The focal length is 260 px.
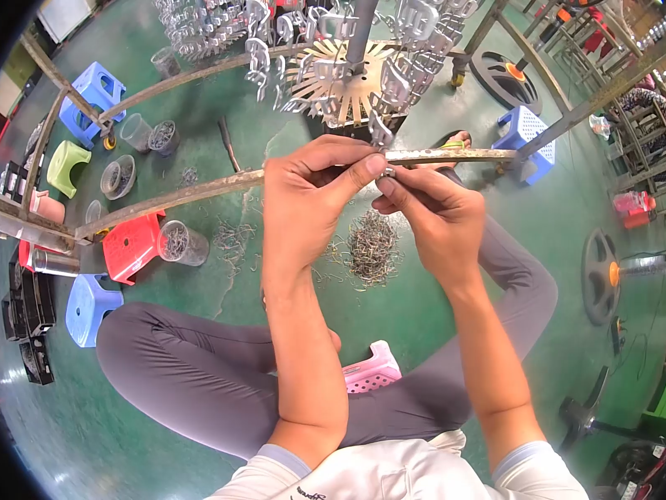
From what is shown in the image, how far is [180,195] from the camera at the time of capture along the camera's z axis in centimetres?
54.9

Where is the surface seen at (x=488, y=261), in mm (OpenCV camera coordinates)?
(376, 29, 542)

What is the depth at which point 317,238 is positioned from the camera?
0.202 meters

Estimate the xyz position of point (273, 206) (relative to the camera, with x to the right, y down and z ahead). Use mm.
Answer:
(-49, -35, 202)

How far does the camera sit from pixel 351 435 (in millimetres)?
351

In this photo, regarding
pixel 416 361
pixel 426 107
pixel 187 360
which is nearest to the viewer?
pixel 187 360

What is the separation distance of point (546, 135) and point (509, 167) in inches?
9.08

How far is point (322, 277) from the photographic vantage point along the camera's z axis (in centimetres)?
68.7

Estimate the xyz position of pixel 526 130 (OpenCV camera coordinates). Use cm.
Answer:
(69.5, -44.0, 65.4)

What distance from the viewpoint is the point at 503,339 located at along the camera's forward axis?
235mm

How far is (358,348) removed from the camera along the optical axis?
662 mm

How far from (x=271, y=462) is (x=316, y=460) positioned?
64 millimetres

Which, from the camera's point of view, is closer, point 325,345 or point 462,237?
point 462,237

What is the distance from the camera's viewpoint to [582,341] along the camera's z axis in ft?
2.236

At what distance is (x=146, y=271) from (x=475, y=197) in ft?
2.904

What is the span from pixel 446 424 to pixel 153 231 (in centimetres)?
84.8

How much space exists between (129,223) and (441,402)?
914 mm

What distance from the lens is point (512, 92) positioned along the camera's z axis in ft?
2.788

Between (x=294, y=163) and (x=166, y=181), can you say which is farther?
(x=166, y=181)

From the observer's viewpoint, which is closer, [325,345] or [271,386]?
[325,345]

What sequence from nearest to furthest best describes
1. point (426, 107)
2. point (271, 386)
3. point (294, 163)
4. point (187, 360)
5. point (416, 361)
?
point (294, 163)
point (187, 360)
point (271, 386)
point (416, 361)
point (426, 107)

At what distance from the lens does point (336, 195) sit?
0.195 meters

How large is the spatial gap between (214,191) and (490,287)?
712 mm
